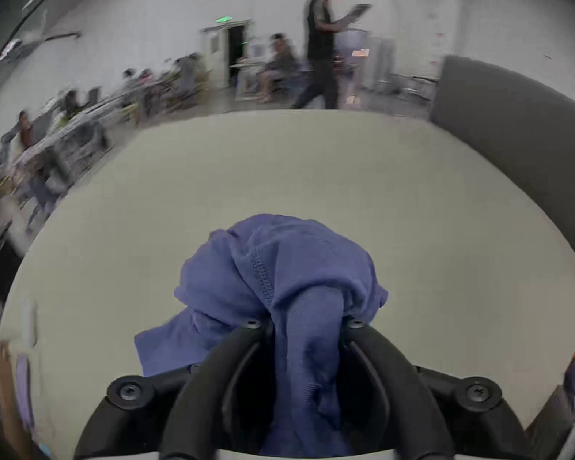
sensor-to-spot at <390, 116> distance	1033 millimeters
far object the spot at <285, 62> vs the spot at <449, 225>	the spot at <285, 62>
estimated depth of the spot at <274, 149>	652 millimeters
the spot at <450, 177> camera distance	530 millimeters
